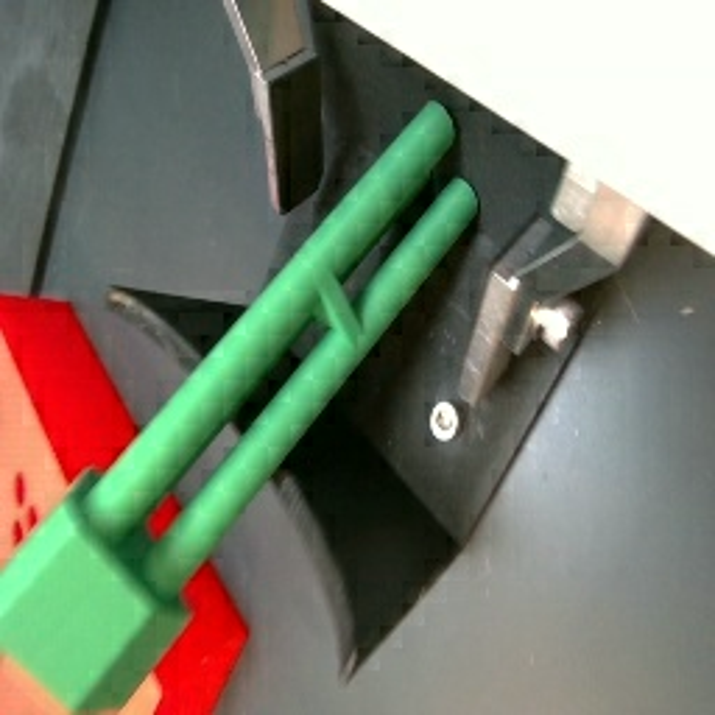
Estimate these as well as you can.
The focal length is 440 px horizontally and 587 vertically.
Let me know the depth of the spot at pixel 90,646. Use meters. About 0.099 meters from the camera.
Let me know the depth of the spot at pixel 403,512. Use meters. About 0.146 meters from the camera.
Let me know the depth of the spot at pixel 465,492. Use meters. About 0.149 meters from the camera.
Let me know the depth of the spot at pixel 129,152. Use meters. About 0.274 meters from the camera.
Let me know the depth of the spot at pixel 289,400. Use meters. About 0.122 meters from the camera.
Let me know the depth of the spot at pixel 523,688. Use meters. About 0.145 meters from the camera.
